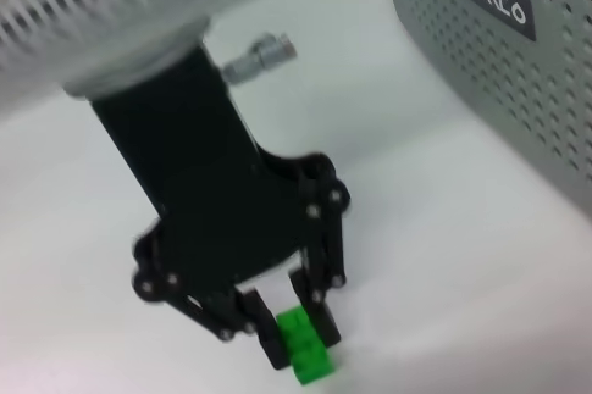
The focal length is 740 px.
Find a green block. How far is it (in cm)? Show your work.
Location: (308, 354)
Endpoints: (288, 351), (319, 338)
Size in pixels = √((319 − 288)² + (351 − 338)²) = 34 px
True size ≈ 1.4 cm
Distance = focal length × true size ÷ size in pixels = 740 × 1.4 ÷ 34 = 30.5 cm
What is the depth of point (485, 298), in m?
0.314
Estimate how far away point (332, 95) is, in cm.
43.8
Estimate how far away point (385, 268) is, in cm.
34.0
